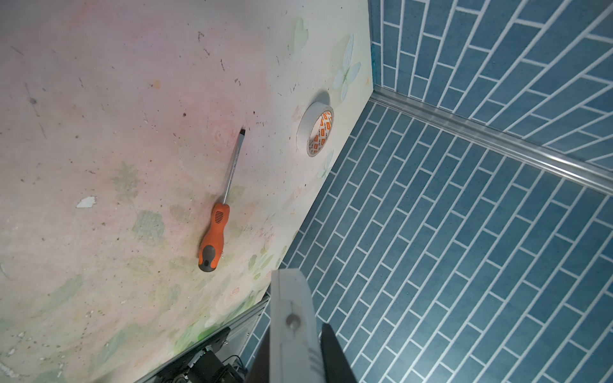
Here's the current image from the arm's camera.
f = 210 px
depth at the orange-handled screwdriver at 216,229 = 30.4 centimeters
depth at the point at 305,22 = 27.9 centimeters
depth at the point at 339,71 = 40.9 centimeters
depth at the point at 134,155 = 18.9 centimeters
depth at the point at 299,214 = 62.4 centimeters
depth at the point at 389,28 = 44.7 centimeters
